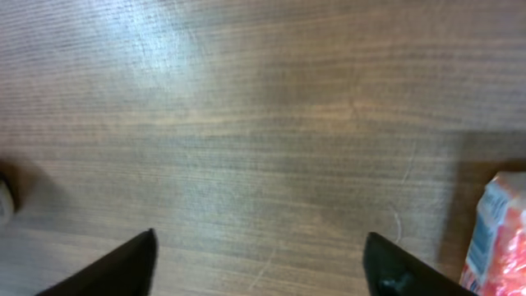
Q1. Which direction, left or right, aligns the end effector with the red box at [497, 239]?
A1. right

